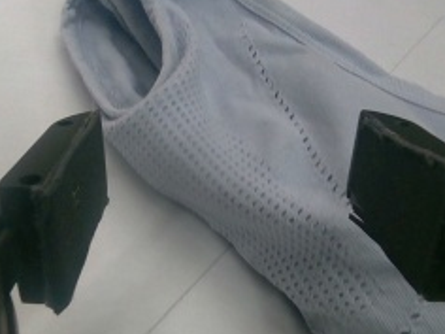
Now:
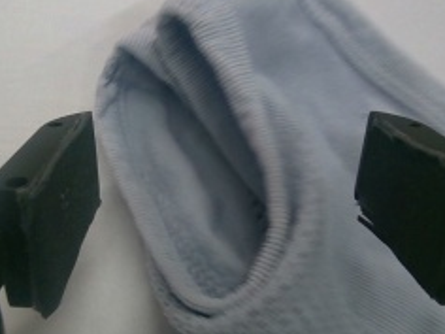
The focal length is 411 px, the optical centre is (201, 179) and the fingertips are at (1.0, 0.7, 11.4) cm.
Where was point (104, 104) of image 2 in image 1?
[66, 21]
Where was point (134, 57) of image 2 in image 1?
out of view
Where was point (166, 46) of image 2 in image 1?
out of view
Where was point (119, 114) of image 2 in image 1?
[77, 31]
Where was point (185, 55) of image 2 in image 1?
out of view
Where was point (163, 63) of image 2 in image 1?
out of view
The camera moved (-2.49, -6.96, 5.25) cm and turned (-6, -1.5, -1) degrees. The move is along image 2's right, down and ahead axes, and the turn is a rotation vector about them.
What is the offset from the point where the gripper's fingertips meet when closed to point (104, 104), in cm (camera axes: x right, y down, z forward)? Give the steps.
Same point in image 1: (66, 21)
Lens distortion: small
Corrected for the turn = (66, 21) rotated by (6, 1.5, 1) degrees = (75, -31)
Shift in y = -31 − 104 = -135 px
Pixels from centre = -31 − 179 = -210 px
Depth = (focal length × move down − pixels from centre × move ahead) / shift = (411 × (-6.96) − (-210) × 5.25) / (-135) = (-2860.56 − (-1102.5)) / (-135) = -1758.06 / (-135) = 13.0 cm
Right of the camera = (x − centre x) × depth / focal length = (104 − 201) × 13.0 / 411 = -3.1 cm
Down from the camera = (y − centre y) × depth / focal length = (104 − 179) × 13.0 / 411 = -2.4 cm
From the fingertips = (right, down, depth) − fingertips = (-3.1, -2.4, 13.0) − (1.0, 0.7, 11.4) = (-4.1, -3.1, 1.6) cm
If I closed now, would that point be between the fingertips? no
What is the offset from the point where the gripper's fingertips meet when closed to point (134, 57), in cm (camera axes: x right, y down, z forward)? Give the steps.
Same point in image 1: out of view, so can't triangulate
Depth by eye ≈ 12.8 cm
Right of the camera = (x − centre x) × depth / focal length = (134 − 201) × 12.8 / 411 = -2.1 cm
Down from the camera = (y − centre y) × depth / focal length = (57 − 179) × 12.8 / 411 = -3.8 cm
From the fingertips = (right, down, depth) − fingertips = (-2.1, -3.8, 12.8) − (1.0, 0.7, 11.4) = (-3.1, -4.5, 1.4) cm
If I closed now, would that point be between the fingertips? no
